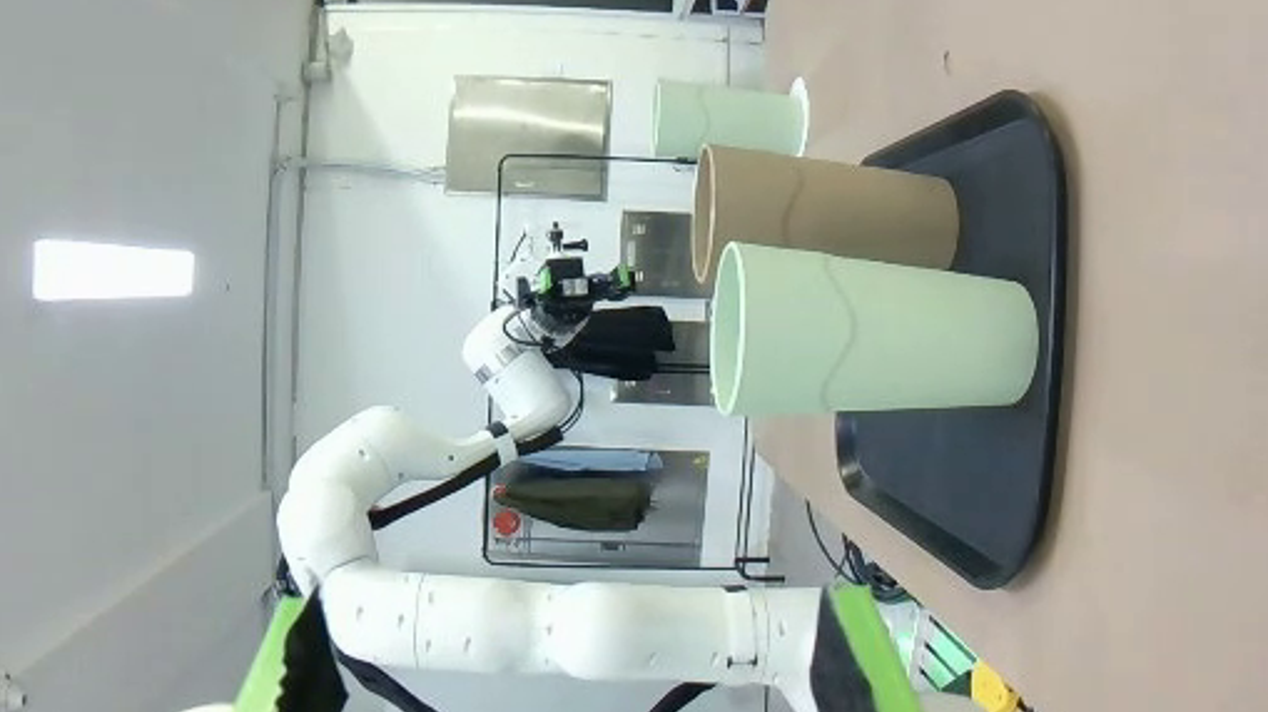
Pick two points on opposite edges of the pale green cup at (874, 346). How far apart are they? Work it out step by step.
Physical size ≈ 7.2 cm
Endpoints: (874, 262), (874, 409)
Apparent size = 409 − 262 = 147 px
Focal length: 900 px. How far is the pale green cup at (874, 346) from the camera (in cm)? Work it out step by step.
Distance = focal length × physical size / apparent size = 900 × 7.2 / 147 = 44.1 cm
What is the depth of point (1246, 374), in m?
0.253
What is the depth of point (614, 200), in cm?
438.0
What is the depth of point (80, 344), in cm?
257.6
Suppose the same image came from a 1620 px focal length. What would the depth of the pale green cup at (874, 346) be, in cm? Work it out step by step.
Distance = focal length × physical size / apparent size = 1620 × 7.2 / 147 = 79.3 cm
